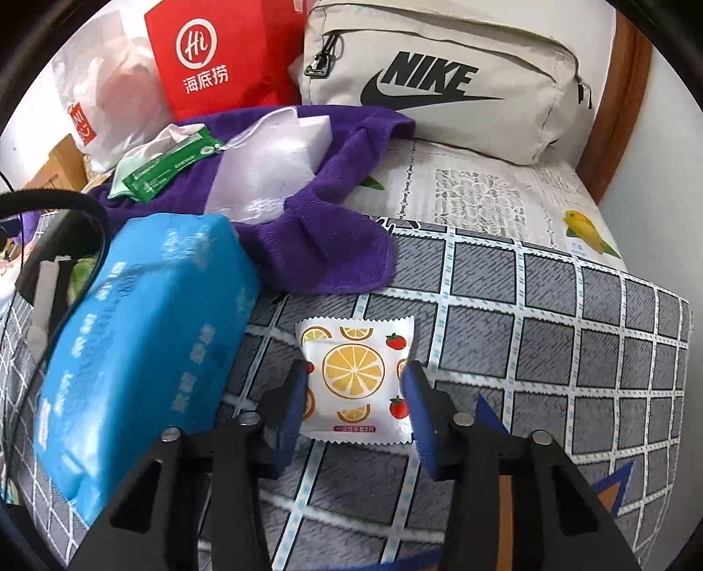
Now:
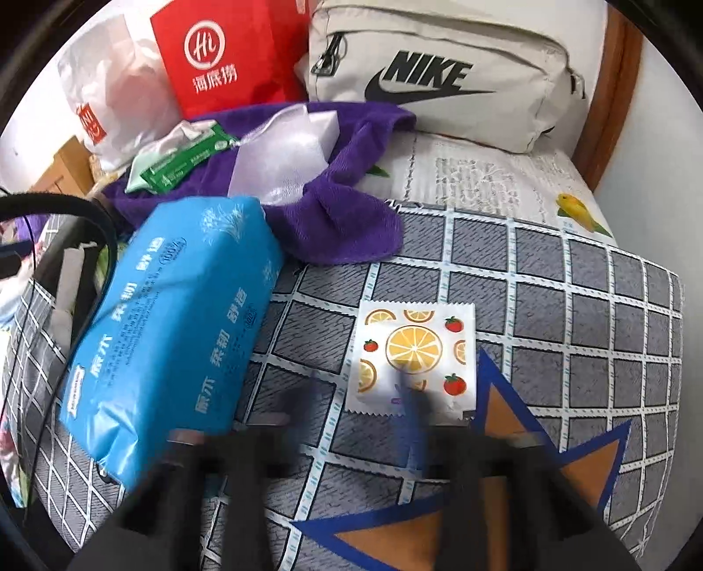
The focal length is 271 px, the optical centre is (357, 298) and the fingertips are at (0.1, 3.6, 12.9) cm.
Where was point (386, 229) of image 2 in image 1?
[377, 255]
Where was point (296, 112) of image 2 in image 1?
[285, 116]
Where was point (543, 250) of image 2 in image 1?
[555, 279]
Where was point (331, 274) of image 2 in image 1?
[314, 307]
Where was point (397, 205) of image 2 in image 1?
[391, 225]
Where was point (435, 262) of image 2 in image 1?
[432, 294]
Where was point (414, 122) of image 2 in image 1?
[414, 129]
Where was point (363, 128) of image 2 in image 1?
[356, 135]
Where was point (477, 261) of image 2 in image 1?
[481, 291]
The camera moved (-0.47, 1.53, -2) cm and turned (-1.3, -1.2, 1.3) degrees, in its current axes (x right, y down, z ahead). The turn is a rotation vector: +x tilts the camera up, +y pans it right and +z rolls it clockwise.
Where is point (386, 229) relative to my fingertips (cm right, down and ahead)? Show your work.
Same point in image 1: (377, 255)
Lens distortion: too large to triangulate
Estimated depth ~ 16.6 cm
Right of the camera = (x - centre x) * depth / focal length = (386 - 357) * 16.6 / 271 = 1.8 cm
Down from the camera = (y - centre y) * depth / focal length = (229 - 298) * 16.6 / 271 = -4.2 cm
Offset = (right, down, depth) - fingertips = (1.8, -4.2, 16.6) - (0.1, 3.6, 12.9) = (1.7, -7.8, 3.7) cm
Between the fingers? no
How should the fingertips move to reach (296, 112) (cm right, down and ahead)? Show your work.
Same point in image 1: (285, 116)
Lens distortion: too large to triangulate
Estimated depth ~ 20.7 cm
Right of the camera ~ -5.8 cm
Down from the camera ~ -17.6 cm
Offset = (right, down, depth) - fingertips = (-5.8, -17.6, 20.7) - (0.1, 3.6, 12.9) = (-5.9, -21.2, 7.8) cm
Between the fingers? no
